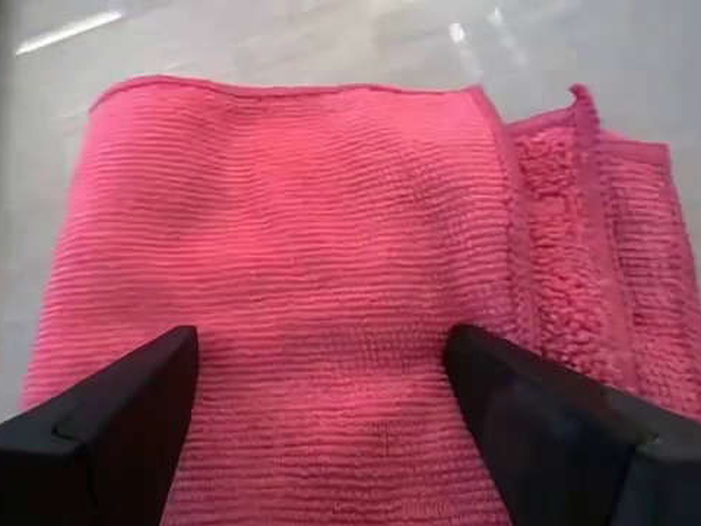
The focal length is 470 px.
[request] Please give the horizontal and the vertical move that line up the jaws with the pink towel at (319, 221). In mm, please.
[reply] 2 left, 25 up
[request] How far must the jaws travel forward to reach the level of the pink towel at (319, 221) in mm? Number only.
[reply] 21
